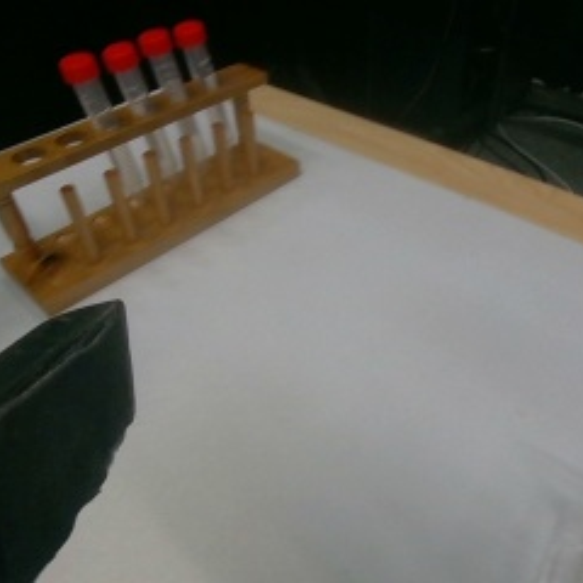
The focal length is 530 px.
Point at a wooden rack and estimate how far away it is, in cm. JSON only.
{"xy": [64, 263], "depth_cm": 36.8}
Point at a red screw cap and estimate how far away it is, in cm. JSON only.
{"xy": [154, 40], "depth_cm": 36.5}
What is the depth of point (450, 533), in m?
0.246
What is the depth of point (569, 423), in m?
0.287
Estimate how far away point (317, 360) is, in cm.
32.3
